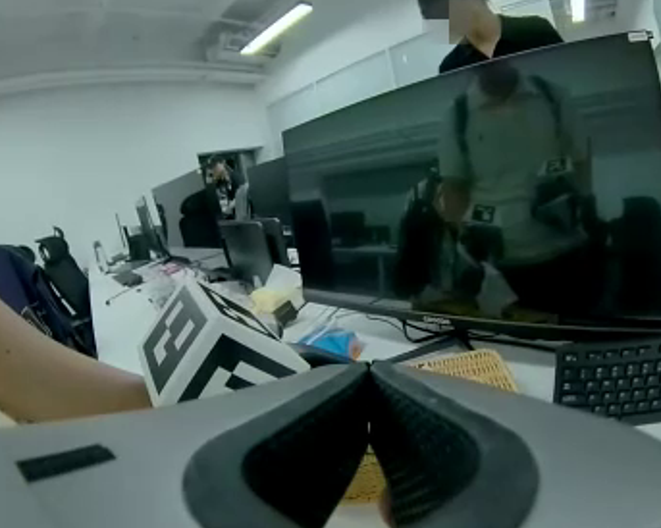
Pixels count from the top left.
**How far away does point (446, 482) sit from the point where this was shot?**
I'd say 6.8cm.

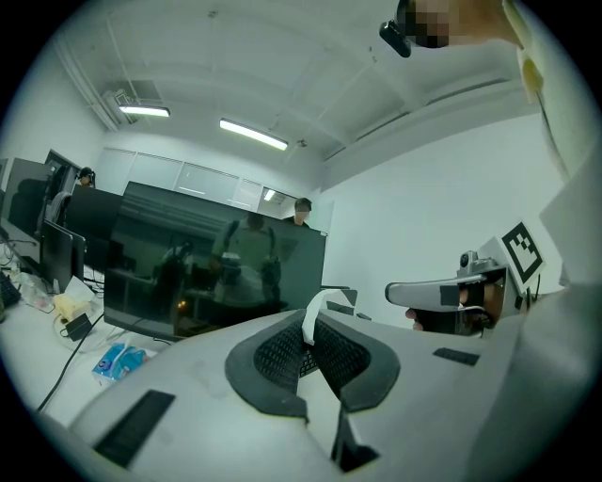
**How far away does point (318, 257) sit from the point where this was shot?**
I'd say 46.3cm.

